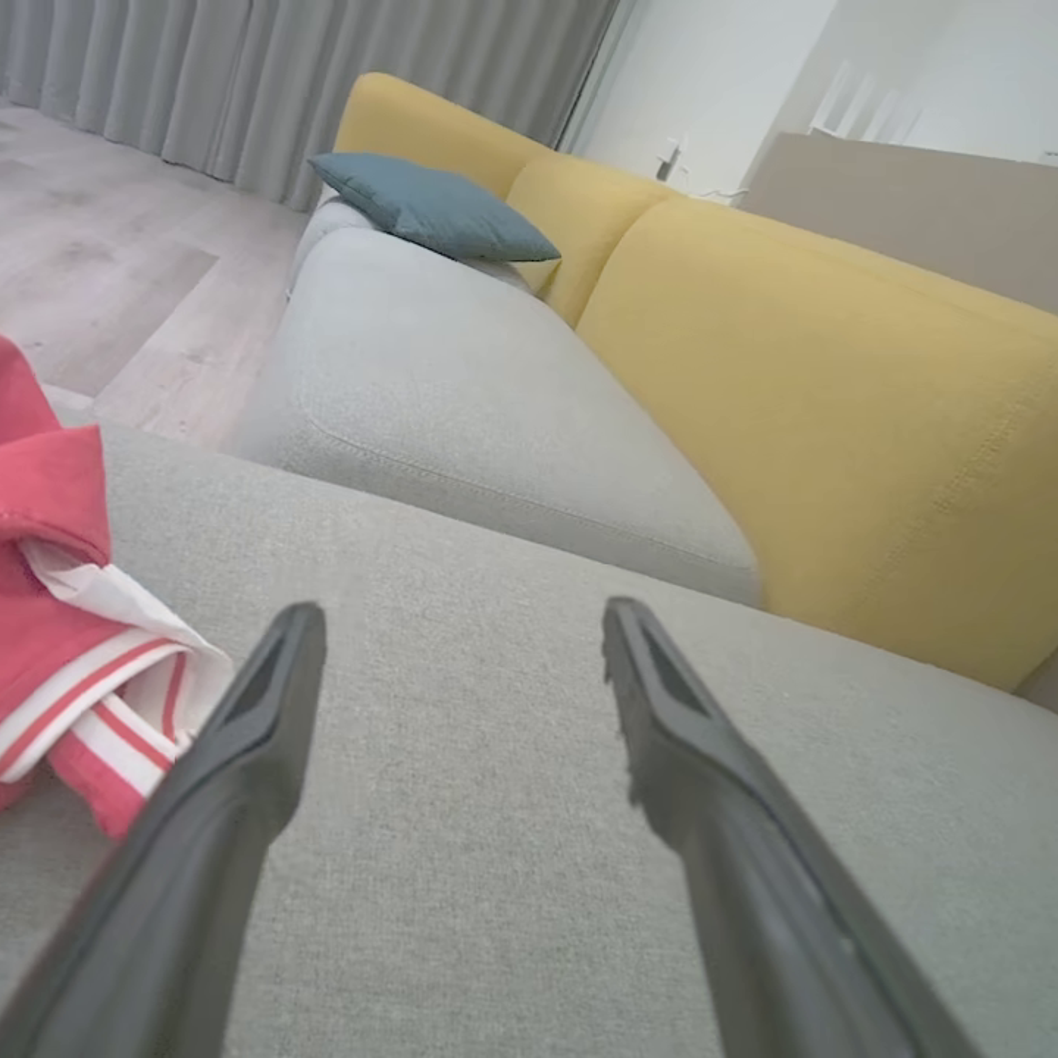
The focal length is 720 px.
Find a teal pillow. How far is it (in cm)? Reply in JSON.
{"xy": [428, 203], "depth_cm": 160.9}
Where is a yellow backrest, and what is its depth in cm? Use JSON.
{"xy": [944, 450], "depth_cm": 68.4}
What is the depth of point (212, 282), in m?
1.977
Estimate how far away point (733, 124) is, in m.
1.879
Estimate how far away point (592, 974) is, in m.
0.238
